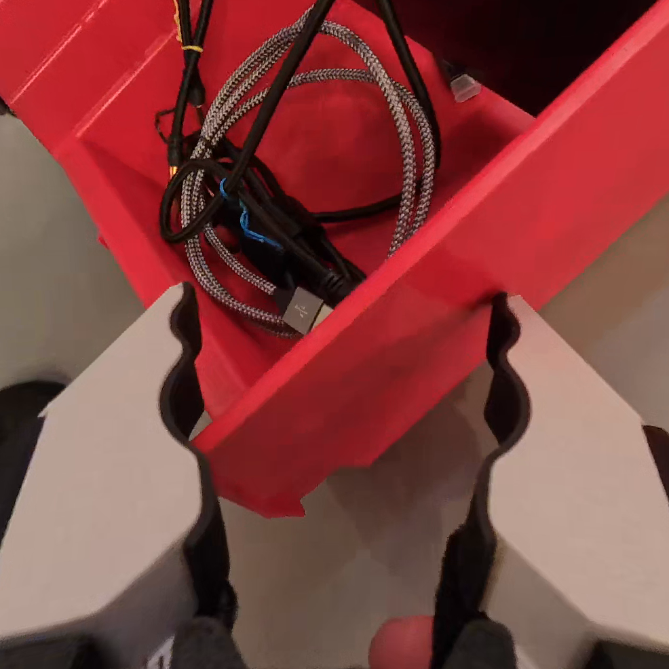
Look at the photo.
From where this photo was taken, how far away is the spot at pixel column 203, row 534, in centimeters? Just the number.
7.1
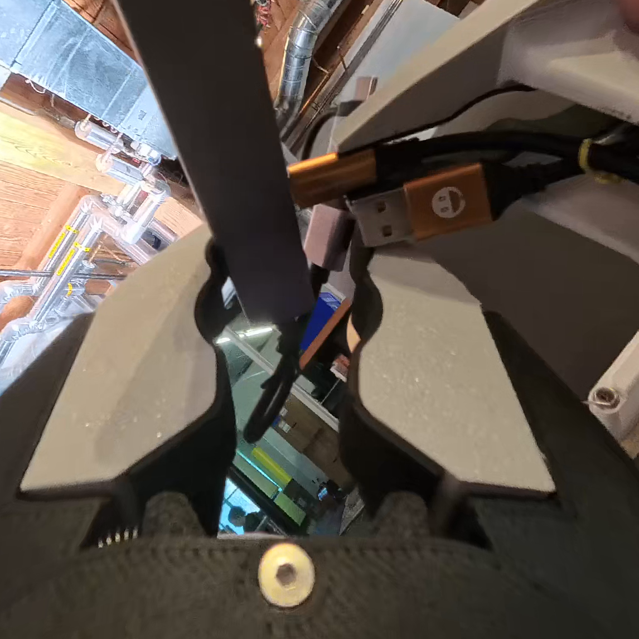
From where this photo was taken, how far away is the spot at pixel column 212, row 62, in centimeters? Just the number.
7.3
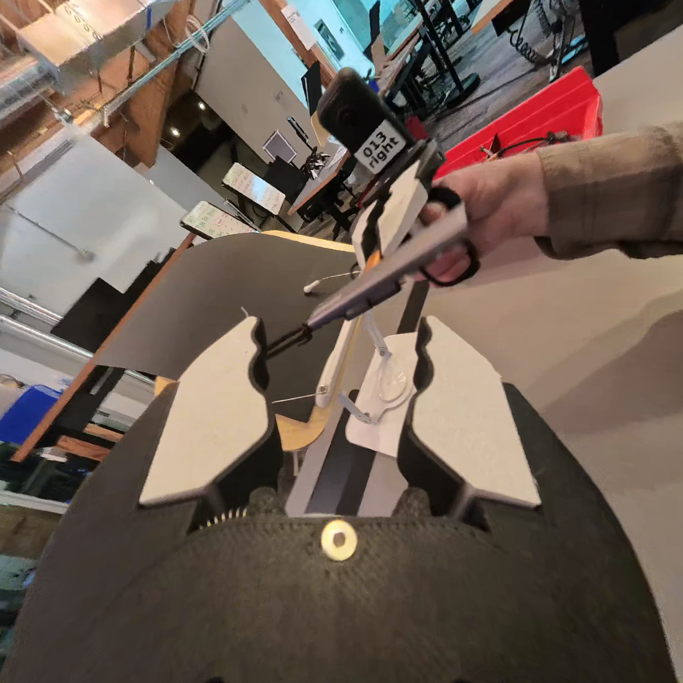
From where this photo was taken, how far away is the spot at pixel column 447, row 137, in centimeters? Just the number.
285.4
